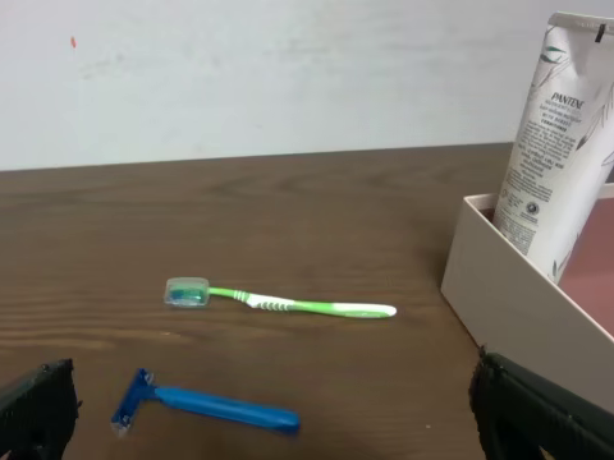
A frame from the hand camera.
1. Tell me whether the toothbrush at pixel <189, 291> is left or right of the end effector.
a: left b: right
a: left
2. Tell me whether the tube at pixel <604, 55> is left or right of the end effector.
a: right b: left
a: right
3. Along the approach direction, how far must the gripper still advance to reach the tube?
a: 3.5 in b: 6.2 in c: 2.0 in d: 1.2 in
b: 6.2 in
4. In the tool frame, what's the up-or-down component of the offset to the tube from the tool axis?
a: 2.4 in up b: 2.4 in down
a: 2.4 in up
5. In gripper-forward terms, how far away is the toothbrush at pixel <189, 291> from the tips?
a: 8.6 in b: 13.5 in c: 5.4 in d: 3.5 in
a: 8.6 in
